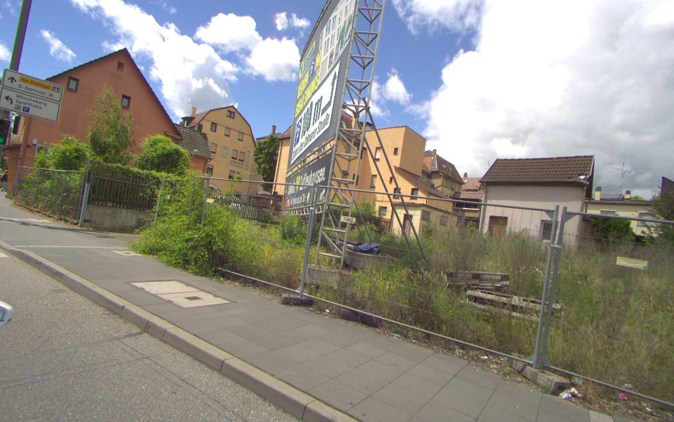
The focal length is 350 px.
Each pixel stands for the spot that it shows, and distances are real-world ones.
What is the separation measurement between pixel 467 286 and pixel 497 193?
45.9 feet

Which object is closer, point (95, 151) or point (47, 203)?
point (47, 203)

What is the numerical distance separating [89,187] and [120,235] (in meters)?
2.27

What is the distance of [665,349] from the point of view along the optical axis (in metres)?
4.67

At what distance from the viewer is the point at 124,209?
539 inches

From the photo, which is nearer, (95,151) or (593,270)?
(593,270)

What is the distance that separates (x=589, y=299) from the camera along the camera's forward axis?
637cm

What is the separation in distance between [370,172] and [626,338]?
37194mm

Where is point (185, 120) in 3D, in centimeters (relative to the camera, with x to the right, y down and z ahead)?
(-2329, -1466, 5282)

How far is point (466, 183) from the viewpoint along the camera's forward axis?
69.5 metres

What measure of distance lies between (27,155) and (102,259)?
68.8ft

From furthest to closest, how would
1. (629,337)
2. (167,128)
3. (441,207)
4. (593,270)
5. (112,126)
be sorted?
(441,207) > (167,128) > (112,126) > (593,270) > (629,337)

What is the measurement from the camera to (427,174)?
2295 inches

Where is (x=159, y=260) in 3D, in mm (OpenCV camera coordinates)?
(-4230, 902, 8204)

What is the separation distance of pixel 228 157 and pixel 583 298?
2077 inches

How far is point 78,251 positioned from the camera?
7866 mm

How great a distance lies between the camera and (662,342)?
4.94 metres

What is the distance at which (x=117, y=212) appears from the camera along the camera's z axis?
13473 mm

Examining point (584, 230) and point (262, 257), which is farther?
point (584, 230)

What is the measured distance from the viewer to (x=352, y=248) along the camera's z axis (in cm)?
816

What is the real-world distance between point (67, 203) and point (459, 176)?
60292 mm

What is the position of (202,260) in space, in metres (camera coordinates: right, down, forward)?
(-2.83, 0.79, 7.19)

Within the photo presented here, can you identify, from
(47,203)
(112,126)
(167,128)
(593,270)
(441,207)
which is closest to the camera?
(593,270)
